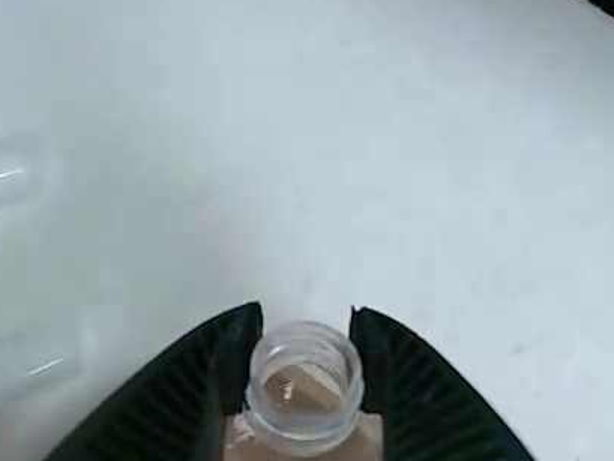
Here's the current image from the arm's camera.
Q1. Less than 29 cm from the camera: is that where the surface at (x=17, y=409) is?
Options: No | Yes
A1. Yes

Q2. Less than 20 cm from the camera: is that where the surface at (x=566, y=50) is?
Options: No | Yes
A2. No

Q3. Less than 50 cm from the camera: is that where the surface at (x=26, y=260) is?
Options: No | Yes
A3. Yes

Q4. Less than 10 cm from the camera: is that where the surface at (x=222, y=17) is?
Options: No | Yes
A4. No

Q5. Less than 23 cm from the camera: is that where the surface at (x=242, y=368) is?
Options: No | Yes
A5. Yes

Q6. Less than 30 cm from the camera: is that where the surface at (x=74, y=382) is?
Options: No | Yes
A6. Yes

